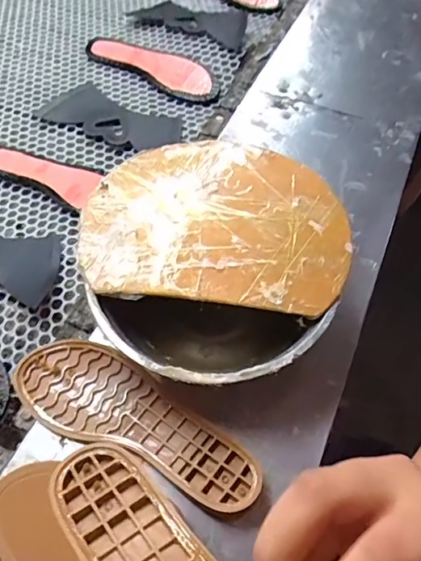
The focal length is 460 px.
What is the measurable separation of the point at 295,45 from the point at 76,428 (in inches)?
25.66

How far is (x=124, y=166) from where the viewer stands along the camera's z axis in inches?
18.33

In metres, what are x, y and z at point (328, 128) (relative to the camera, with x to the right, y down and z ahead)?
(0.156, -0.200, 0.616)

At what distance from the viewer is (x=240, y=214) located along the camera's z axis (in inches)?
16.93

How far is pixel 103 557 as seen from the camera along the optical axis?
239 mm

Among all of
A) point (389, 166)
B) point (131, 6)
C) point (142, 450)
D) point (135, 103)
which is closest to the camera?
point (142, 450)

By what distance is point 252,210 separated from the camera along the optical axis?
433 millimetres

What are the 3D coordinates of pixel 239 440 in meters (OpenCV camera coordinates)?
(0.025, 0.135, 0.378)

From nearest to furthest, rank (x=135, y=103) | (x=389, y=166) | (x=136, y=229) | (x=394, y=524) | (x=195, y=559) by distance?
(x=394, y=524)
(x=195, y=559)
(x=136, y=229)
(x=389, y=166)
(x=135, y=103)

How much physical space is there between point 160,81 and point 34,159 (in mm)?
231

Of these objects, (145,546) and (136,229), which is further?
(136,229)

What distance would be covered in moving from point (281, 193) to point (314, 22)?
484mm

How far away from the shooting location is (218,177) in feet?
1.507

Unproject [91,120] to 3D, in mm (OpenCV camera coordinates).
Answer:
(-168, -226, 654)

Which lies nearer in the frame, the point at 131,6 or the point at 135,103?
the point at 135,103

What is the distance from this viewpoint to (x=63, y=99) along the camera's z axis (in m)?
0.684

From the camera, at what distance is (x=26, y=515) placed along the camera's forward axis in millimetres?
323

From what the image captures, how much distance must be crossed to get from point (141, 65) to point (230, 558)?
26.51 inches

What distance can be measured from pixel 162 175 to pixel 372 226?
24.2cm

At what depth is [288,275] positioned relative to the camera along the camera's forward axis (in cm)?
39.3

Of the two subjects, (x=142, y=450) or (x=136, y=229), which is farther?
(x=136, y=229)

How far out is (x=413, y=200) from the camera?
125.0 centimetres

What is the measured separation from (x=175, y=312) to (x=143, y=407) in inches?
3.51
